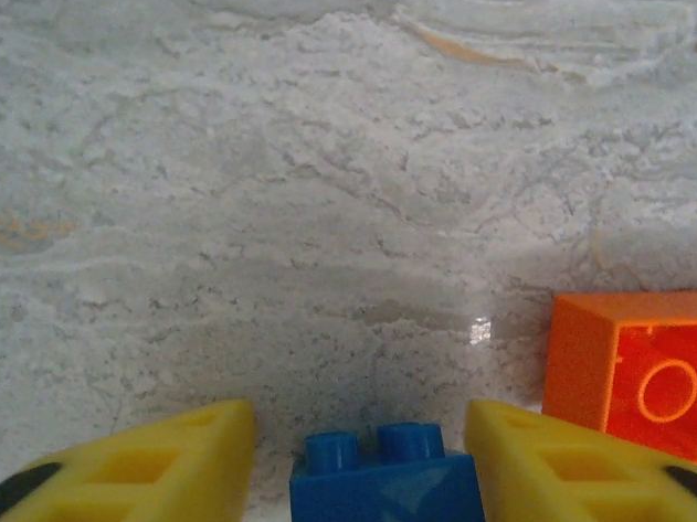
**Question:** Give me the depth of the surface at <244, 38>.
**Answer:** 3.2 in.

**Question:** What distance is there between the surface at <498, 24> and the surface at <263, 18>?
**Answer:** 1.9 in.

**Question:** Depth reading at the surface at <401, 88>?
**Answer:** 3.4 in.

**Question:** Using depth, how far is the surface at <626, 412> from the surface at <401, 88>?
**Answer:** 3.1 in.

**Question:** For this image, determine the depth of the surface at <498, 24>.
**Answer:** 3.4 in.

**Question:** How far does the camera sit from the surface at <238, 349>?
**Answer:** 3.6 in.

**Question:** Is the surface at <263, 18> more distant from the camera than 2 in? Reply YES or NO.
**Answer:** YES.

**Question:** Depth estimate for the surface at <548, 164>, please.
**Answer:** 3.7 in.

